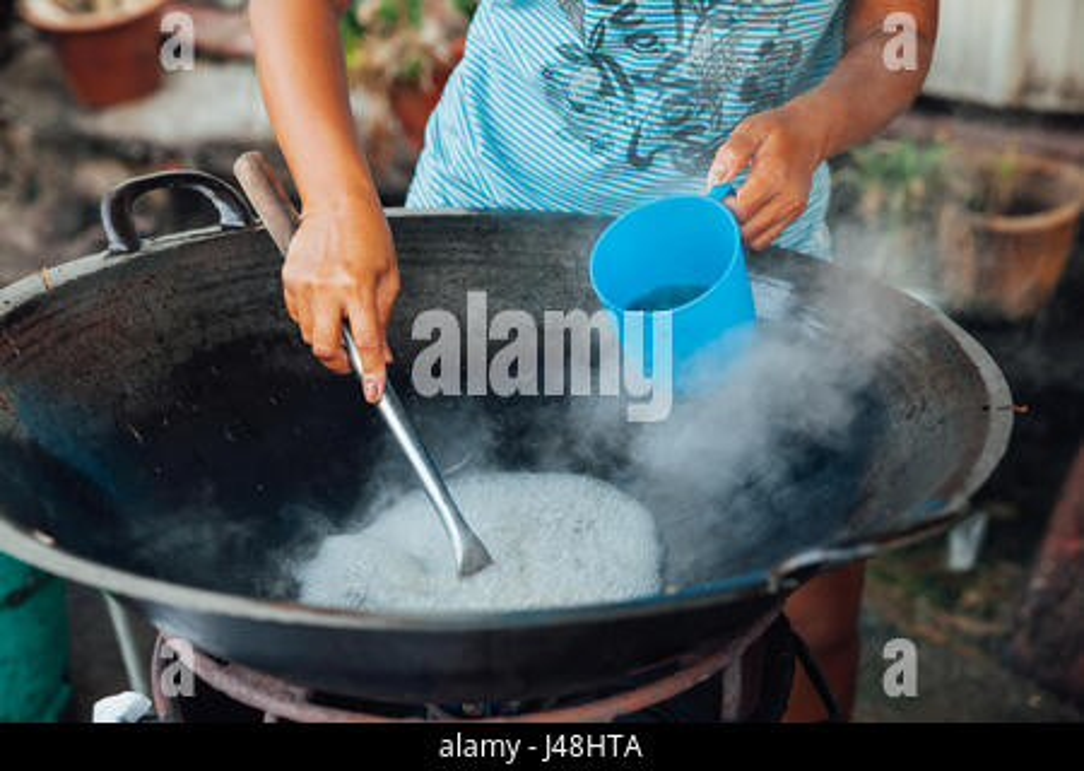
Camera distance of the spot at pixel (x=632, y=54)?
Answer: 130.7 cm
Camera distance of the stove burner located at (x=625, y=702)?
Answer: 110.8 cm
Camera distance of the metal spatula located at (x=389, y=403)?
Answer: 119.8 cm
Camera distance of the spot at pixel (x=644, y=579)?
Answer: 121.2 cm
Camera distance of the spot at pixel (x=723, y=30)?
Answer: 129.8 cm
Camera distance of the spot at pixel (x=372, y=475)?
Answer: 135.4 cm
